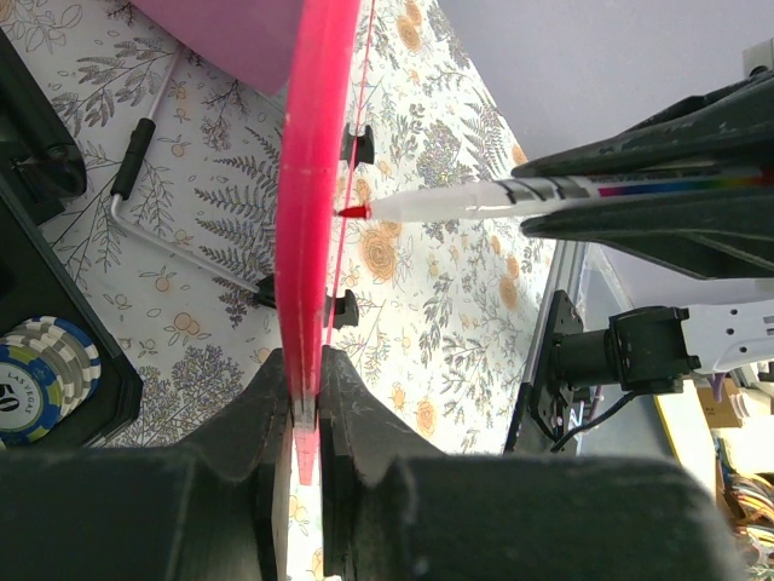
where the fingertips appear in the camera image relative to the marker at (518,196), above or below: Below
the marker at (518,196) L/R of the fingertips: Right
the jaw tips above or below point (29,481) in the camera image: Above
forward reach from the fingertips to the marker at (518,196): 2.7 cm
